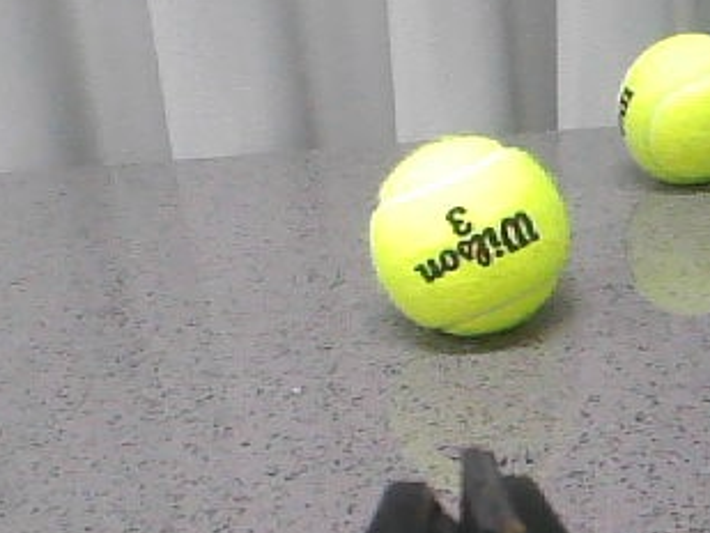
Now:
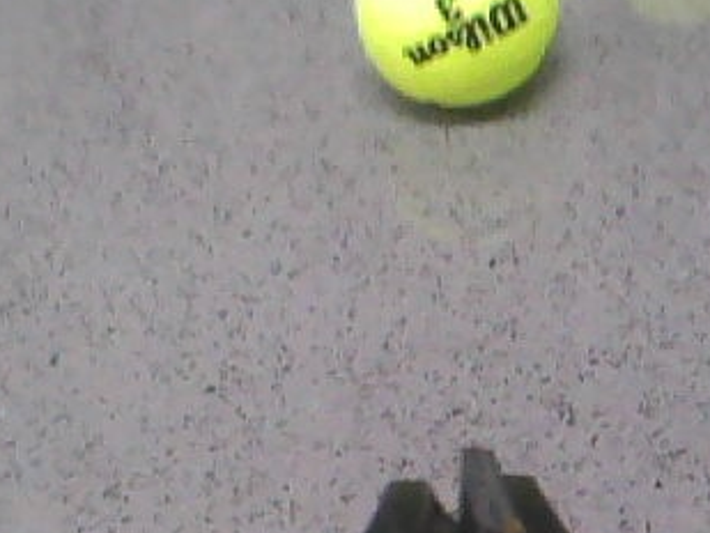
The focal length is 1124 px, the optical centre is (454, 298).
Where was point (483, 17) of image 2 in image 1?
[493, 231]
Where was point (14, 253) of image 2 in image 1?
[0, 466]
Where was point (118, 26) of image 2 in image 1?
[140, 288]
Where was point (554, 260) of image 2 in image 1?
[571, 459]
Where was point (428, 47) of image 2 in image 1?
[439, 262]
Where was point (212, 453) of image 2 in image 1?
out of view
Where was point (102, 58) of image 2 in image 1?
[120, 312]
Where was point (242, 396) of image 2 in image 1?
out of view
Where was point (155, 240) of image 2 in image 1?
[149, 451]
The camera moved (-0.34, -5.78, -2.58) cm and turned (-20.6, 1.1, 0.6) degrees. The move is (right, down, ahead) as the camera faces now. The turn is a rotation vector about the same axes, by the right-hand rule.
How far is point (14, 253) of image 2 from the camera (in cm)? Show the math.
Match in image 1: (0, 466)
Lens distortion: small
Without the rotation = (0, 466) rotated by (20.6, -1.1, -0.6) degrees = (-31, 62)
Parallax in y = 62 - 253 = -191 px
Pixels from centre = 62 - 298 = -236 px
Depth = (focal length * move down - pixels from centre * move ahead) / parallax = (1124 * (-5.78) - (-236) * (-2.58)) / (-191) = (-6496.72 - 608.88) / (-191) = -7105.6 / (-191) = 37.2 cm
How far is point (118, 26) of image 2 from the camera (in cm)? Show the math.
Match in image 1: (140, 288)
Lens distortion: small
Without the rotation = (140, 288) rotated by (20.6, -1.1, -0.6) degrees = (91, -133)
Parallax in y = -133 - 26 = -159 px
Pixels from centre = -133 - 298 = -431 px
Depth = (focal length * move down - pixels from centre * move ahead) / parallax = (1124 * (-5.78) - (-431) * (-2.58)) / (-159) = (-6496.72 - 1111.98) / (-159) = -7608.7 / (-159) = 47.9 cm
